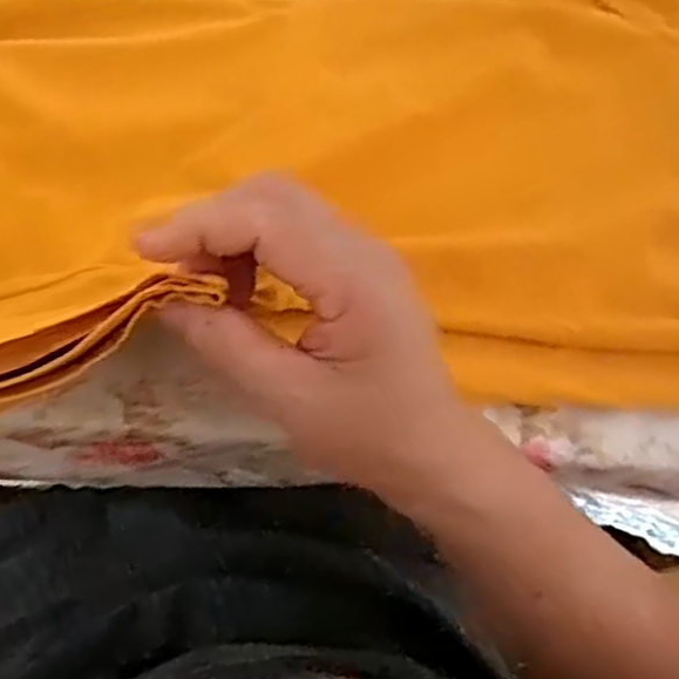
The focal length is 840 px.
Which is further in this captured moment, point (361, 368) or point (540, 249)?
point (540, 249)

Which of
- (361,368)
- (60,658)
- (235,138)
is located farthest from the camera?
(60,658)

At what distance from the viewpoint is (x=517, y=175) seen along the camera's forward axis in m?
0.443

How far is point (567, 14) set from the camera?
0.461 m

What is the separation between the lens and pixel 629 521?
69.1 centimetres

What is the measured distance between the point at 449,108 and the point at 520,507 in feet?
0.690

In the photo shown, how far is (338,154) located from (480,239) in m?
0.084

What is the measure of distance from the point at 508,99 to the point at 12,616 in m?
0.436

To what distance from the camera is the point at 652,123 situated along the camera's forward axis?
1.499 feet

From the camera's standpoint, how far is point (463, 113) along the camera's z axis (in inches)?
17.15

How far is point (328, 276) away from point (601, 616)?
0.537 ft

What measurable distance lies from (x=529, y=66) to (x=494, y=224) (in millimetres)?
89

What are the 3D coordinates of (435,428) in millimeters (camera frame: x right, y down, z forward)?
(31, 28, 297)

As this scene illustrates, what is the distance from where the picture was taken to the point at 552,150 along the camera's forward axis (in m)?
0.448

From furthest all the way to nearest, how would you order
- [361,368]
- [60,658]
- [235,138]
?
[60,658] > [235,138] > [361,368]

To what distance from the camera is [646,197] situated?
45.2cm

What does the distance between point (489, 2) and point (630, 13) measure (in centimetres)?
8.5

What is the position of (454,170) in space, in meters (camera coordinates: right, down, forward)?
(0.057, -0.087, 0.433)

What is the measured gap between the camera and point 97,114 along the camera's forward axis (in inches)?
14.81

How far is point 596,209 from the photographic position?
1.470 feet

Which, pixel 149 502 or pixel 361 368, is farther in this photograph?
pixel 149 502

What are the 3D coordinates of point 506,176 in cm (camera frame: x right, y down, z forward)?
(8.4, -8.5, 44.1)

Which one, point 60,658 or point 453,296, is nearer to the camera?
point 453,296
